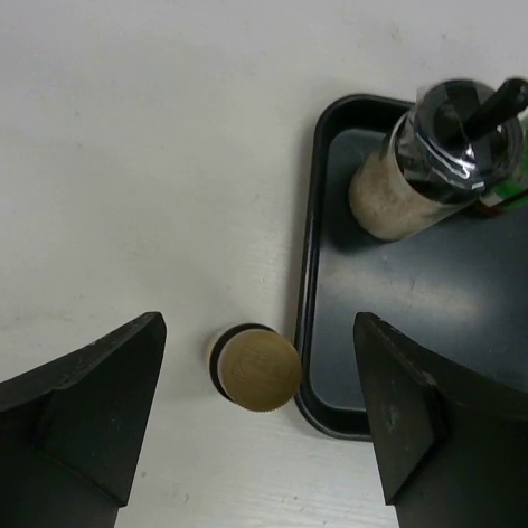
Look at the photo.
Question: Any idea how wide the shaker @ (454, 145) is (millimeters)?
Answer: 59

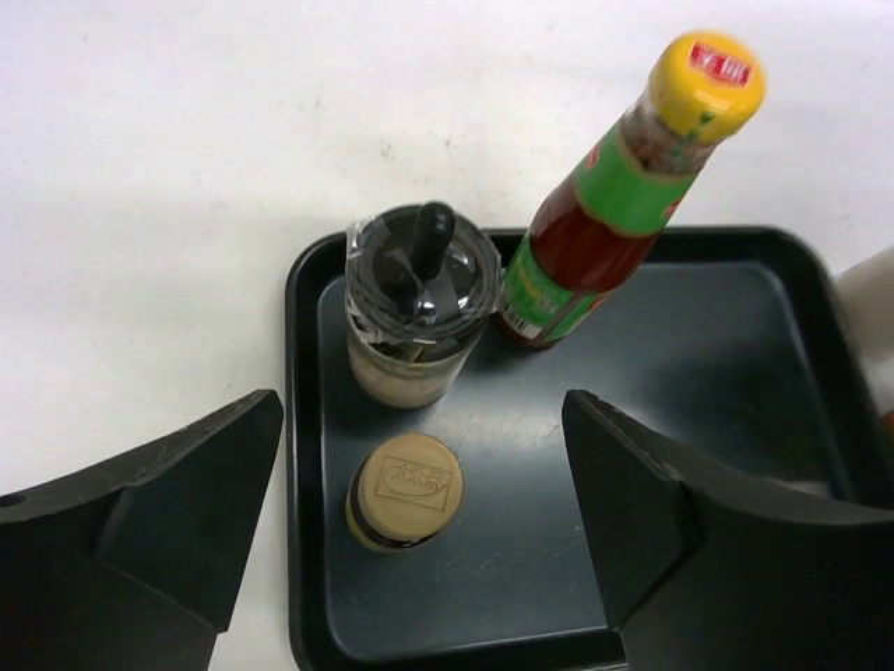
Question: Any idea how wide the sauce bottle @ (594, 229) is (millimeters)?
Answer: 40

